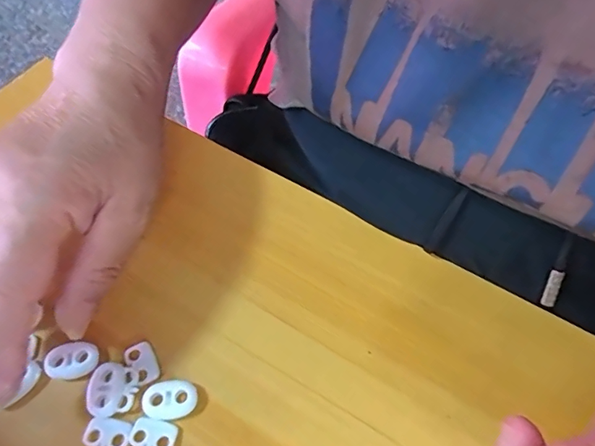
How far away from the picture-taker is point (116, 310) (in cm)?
22.0

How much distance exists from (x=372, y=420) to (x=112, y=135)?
160 mm

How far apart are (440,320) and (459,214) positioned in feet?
0.172

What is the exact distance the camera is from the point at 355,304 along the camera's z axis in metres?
0.229

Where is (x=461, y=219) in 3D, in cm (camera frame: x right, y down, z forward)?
(7.7, -0.2, 21.9)

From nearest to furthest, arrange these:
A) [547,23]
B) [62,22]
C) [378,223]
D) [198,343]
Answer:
[547,23]
[198,343]
[378,223]
[62,22]

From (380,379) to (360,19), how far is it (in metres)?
0.154

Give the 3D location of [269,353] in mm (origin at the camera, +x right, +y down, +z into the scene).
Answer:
(-13, 60, 215)

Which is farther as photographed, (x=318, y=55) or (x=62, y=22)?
(x=62, y=22)

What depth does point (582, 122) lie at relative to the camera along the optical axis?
0.559 feet

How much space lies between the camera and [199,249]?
0.788ft

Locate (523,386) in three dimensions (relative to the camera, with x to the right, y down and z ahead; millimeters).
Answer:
(97, 70, 201)

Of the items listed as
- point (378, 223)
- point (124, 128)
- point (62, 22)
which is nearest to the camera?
point (124, 128)

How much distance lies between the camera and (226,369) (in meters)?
0.210

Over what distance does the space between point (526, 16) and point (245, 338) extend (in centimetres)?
17.3

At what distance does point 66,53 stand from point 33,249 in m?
0.108

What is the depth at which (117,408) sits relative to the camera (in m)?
0.196

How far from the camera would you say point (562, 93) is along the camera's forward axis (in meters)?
0.171

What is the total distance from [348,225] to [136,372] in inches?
4.91

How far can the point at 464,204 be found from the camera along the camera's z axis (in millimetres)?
215

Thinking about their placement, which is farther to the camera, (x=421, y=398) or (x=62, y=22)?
(x=62, y=22)

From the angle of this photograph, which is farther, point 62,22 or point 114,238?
point 62,22

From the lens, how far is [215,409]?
20.1 cm
